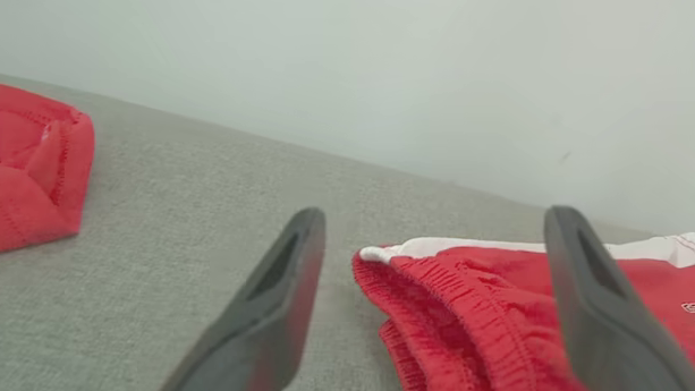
1. In terms of depth, which comes first from the camera: the spot at pixel (635,175) or the spot at pixel (410,282)?
spot at pixel (410,282)
2. In terms of depth, which comes first from the camera: the spot at pixel (661,202) or the spot at pixel (109,374)?
spot at pixel (109,374)
3. In terms of depth, which comes first from the camera: the spot at pixel (624,373) or the spot at pixel (126,328)?
spot at pixel (624,373)
4. Between the spot at pixel (218,100) and the spot at pixel (410,282), what's the distance, in centimeters?
42.2
5. Kindly provide the distance between the spot at pixel (126,328) and the spot at pixel (624,373). I need it in centimeters.
21.7
6. How far is it from the spot at pixel (109,374) over to the spot at pixel (661,202), in centimeters?
61.4
